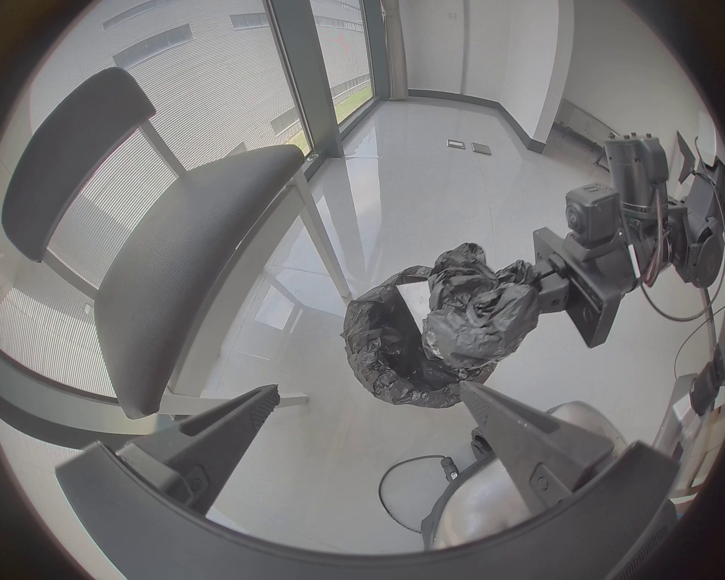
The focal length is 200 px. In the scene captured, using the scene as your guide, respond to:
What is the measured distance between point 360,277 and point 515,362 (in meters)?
0.544

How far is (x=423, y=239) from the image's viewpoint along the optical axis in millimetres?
677

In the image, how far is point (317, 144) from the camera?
3.175ft

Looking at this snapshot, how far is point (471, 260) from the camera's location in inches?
5.68

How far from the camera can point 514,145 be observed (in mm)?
992

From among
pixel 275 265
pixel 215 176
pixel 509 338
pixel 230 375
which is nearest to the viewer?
pixel 509 338

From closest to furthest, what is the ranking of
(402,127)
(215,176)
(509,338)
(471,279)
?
(509,338)
(471,279)
(215,176)
(402,127)

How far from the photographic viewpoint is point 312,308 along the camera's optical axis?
0.605m

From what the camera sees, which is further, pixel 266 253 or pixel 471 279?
pixel 266 253

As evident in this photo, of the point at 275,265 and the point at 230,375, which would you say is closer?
the point at 230,375

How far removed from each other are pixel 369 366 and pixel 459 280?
0.190m

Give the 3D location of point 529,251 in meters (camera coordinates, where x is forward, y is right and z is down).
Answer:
(0.599, 0.647, -0.150)

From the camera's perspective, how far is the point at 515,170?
84.0cm

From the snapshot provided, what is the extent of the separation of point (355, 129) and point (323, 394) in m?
1.691

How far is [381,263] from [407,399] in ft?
1.542

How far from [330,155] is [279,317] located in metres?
0.992

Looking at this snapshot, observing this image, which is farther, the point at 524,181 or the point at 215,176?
the point at 524,181

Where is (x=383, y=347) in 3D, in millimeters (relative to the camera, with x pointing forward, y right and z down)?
(319, 35, 96)

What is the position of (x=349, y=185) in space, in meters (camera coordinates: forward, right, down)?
(0.881, -0.063, -0.513)

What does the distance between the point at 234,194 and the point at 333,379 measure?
478 millimetres

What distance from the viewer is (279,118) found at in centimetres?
69.6

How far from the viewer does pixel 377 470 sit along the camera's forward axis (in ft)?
1.245

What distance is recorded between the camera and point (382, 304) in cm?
33.0
